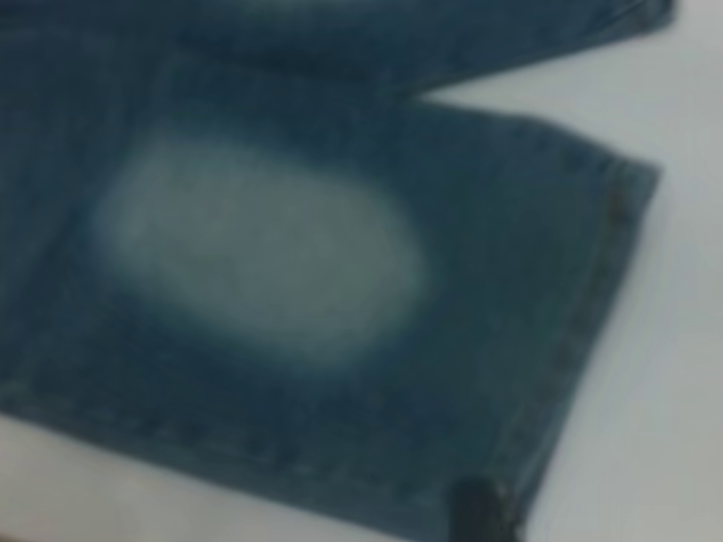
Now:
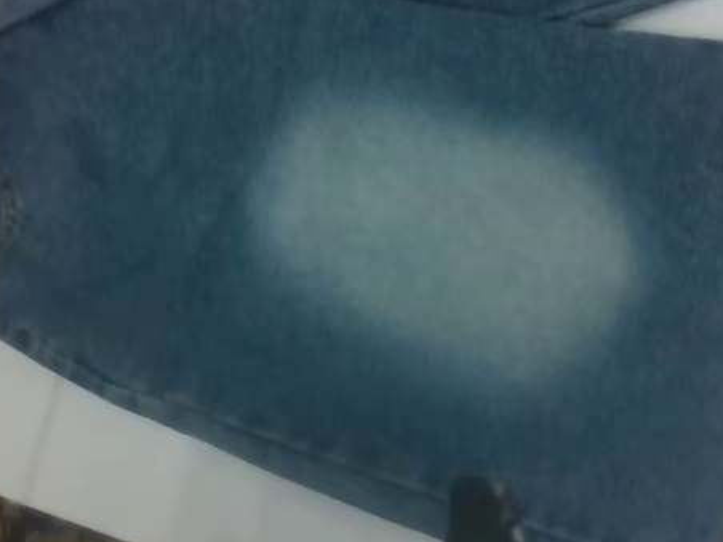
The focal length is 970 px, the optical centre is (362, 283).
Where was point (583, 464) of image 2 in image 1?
[379, 429]
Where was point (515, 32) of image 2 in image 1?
[335, 96]
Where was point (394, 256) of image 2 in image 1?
[226, 266]
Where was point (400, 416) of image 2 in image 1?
[225, 397]
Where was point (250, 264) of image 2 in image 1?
[92, 272]
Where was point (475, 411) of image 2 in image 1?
[291, 391]
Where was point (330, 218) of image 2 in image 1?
[170, 234]
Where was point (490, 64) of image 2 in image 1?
[314, 118]
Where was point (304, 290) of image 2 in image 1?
[142, 293]
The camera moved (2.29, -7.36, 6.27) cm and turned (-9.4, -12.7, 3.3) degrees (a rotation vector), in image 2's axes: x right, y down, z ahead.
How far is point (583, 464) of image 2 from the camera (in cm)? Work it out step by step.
Same point in image 1: (379, 429)
Lens distortion: small
With the camera's turn undone = (379, 429) rotated by (9.4, 12.7, -3.3) degrees = (601, 263)
Parallax in y = 263 - 464 = -201 px
Pixels from centre = 263 - 283 = -20 px
Depth = (focal length * move down - pixels from centre * move ahead) / parallax = (970 * (-7.36) - (-20) * 6.27) / (-201) = (-7139.2 - (-125.4)) / (-201) = -7013.8 / (-201) = 34.9 cm
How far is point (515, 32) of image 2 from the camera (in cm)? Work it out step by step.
Same point in image 1: (335, 96)
Lens distortion: small
With the camera's turn undone = (335, 96) rotated by (9.4, 12.7, -3.3) degrees = (540, -86)
Parallax in y = -86 - 32 = -118 px
Pixels from centre = -86 - 283 = -369 px
Depth = (focal length * move down - pixels from centre * move ahead) / parallax = (970 * (-7.36) - (-369) * 6.27) / (-118) = (-7139.2 - (-2313.63)) / (-118) = -4825.57 / (-118) = 40.9 cm
